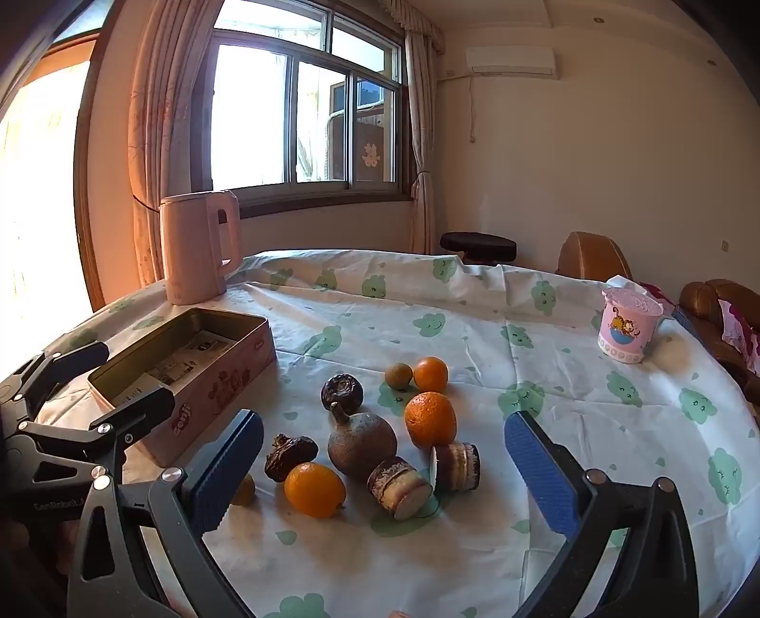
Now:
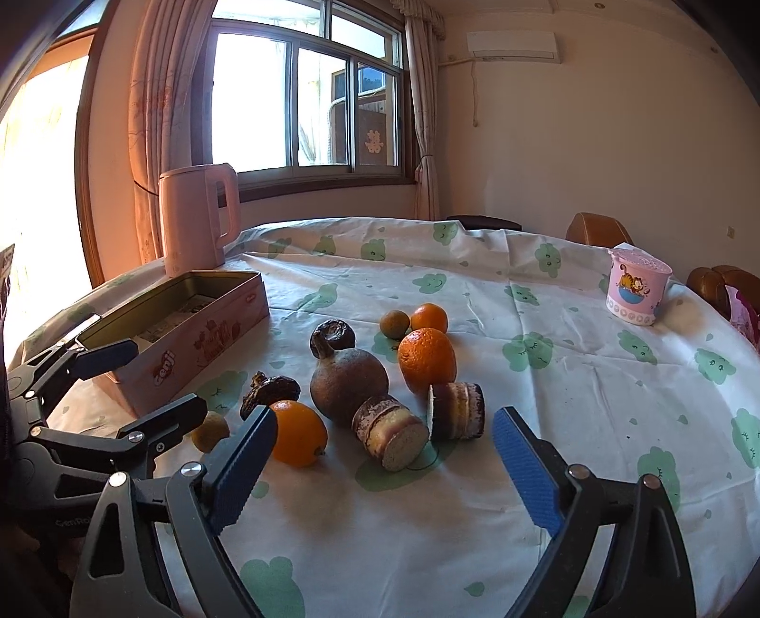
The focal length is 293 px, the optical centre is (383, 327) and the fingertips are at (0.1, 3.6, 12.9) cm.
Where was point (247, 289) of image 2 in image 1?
[256, 336]
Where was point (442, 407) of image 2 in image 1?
[444, 467]
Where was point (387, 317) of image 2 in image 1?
[392, 370]
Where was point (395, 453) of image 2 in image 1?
[405, 508]
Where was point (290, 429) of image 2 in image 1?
[314, 488]
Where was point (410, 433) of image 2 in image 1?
[417, 493]
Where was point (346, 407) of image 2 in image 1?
[361, 468]
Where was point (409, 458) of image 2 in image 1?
[416, 508]
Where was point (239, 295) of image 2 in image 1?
[248, 343]
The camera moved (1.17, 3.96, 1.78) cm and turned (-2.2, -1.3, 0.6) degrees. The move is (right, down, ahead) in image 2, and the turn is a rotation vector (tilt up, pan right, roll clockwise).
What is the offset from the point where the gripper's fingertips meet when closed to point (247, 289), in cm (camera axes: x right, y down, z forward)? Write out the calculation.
Match in image 1: (256, 336)
Lens distortion: too large to triangulate
Estimated depth ≈ 27.7 cm
Right of the camera ≈ -14.0 cm
Down from the camera ≈ -4.0 cm
Offset = (right, down, depth) − fingertips = (-14.0, -4.0, 27.7) − (0.1, 3.6, 12.9) = (-14.1, -7.6, 14.8) cm
Between the fingers? no
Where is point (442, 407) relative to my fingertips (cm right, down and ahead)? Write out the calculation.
Match in image 1: (444, 467)
Lens distortion: too large to triangulate
Estimated depth ≈ 15.0 cm
Right of the camera ≈ 3.2 cm
Down from the camera ≈ 4.2 cm
Offset = (right, down, depth) − fingertips = (3.2, 4.2, 15.0) − (0.1, 3.6, 12.9) = (3.1, 0.6, 2.1) cm
Between the fingers? no
